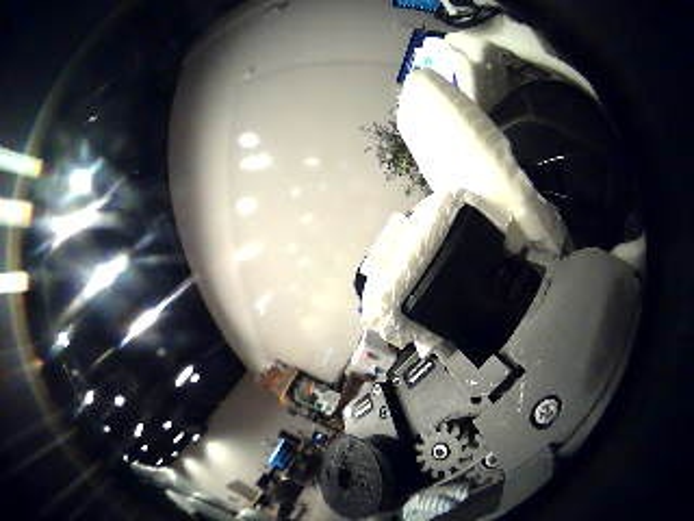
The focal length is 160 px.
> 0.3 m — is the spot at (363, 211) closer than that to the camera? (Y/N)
N
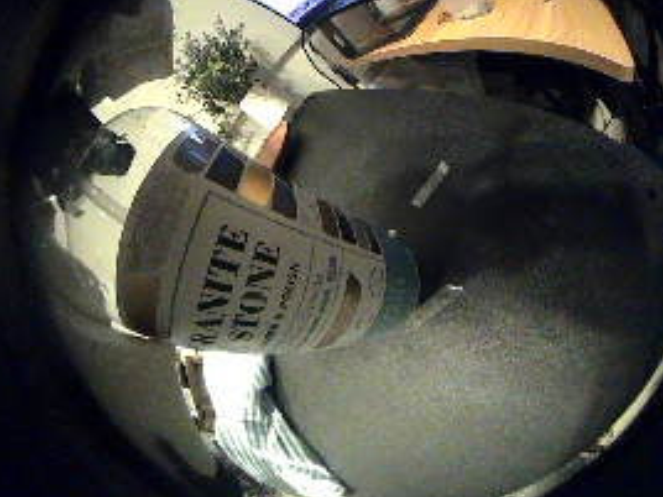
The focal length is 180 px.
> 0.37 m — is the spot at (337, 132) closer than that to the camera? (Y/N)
Y
